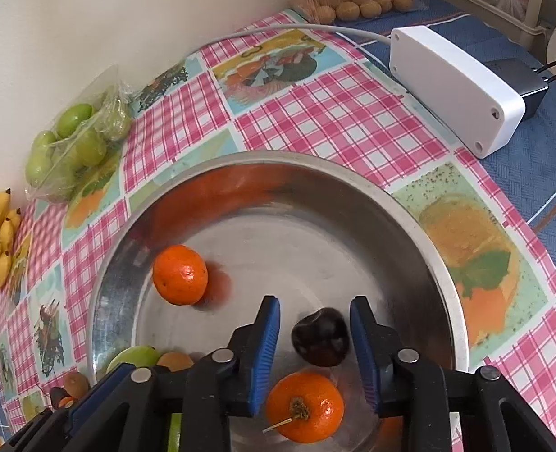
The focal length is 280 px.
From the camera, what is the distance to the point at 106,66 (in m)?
0.29

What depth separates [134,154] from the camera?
0.854 ft

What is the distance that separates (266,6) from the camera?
0.982 ft

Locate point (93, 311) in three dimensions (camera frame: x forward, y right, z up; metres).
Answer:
(0.164, -0.138, -0.060)

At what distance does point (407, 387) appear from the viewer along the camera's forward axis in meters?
0.06

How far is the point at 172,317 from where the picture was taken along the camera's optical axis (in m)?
0.18

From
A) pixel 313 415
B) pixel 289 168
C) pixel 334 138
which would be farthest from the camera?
pixel 334 138

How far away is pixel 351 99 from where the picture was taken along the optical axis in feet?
0.65

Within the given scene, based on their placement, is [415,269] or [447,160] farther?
[447,160]

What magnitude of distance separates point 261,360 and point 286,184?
0.11 m

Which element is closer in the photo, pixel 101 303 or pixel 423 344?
pixel 423 344

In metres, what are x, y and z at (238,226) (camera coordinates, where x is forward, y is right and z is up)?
(0.183, -0.026, 0.000)

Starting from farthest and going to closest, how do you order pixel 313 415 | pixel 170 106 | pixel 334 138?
pixel 170 106, pixel 334 138, pixel 313 415

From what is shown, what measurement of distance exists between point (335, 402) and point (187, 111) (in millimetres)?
277

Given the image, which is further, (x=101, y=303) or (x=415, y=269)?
(x=101, y=303)

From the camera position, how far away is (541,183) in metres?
0.13

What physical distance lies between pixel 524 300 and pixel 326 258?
12.5 cm

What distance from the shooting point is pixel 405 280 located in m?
0.12

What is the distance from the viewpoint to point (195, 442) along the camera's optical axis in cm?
4.5

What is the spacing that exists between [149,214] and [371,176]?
0.15 meters

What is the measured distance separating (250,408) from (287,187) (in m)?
0.12

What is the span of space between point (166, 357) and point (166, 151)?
180mm

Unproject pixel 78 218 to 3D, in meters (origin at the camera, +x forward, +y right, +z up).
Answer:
(0.260, -0.234, 0.009)
